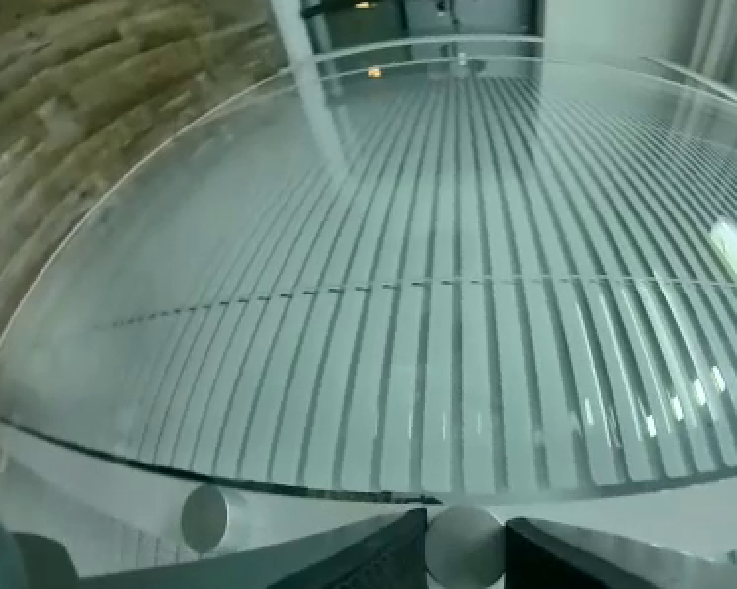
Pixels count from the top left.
[INFO] est. distance the spot at pixel <700, 469> to the spot at pixel <259, 145> (cm): 78
[INFO] the spot at pixel <595, 139> to the small round knob near <463, 552> dist (cm): 51
[INFO] the small round knob near <463, 552> observed depth (cm): 8
[INFO] the spot at pixel <327, 212> camera range (cm): 34
[INFO] the spot at pixel <492, 93> depth estimate (cm): 54
[INFO] estimated depth of the spot at pixel <700, 469> (cm): 8
[INFO] nearest pick (the spot at pixel <625, 238>, the spot at pixel <259, 145>): spot at pixel <625, 238>
